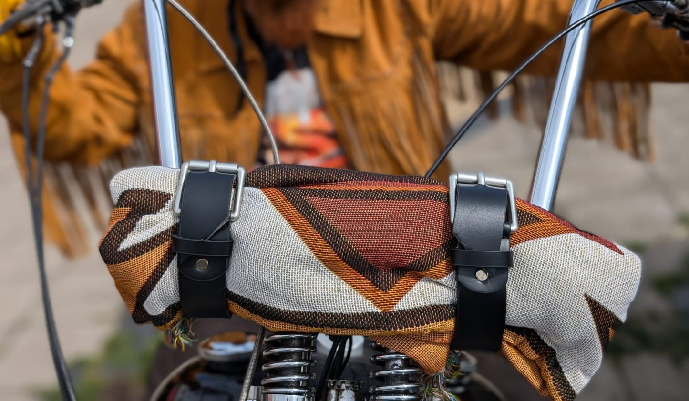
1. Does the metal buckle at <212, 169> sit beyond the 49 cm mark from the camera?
Yes.
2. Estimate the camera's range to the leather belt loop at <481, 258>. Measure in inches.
30.8 in.
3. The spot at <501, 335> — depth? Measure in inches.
32.0 in.
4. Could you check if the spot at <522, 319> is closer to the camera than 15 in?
No.
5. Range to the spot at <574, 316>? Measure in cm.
80.0 cm.
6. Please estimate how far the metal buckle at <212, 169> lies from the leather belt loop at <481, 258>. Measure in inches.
9.6 in.
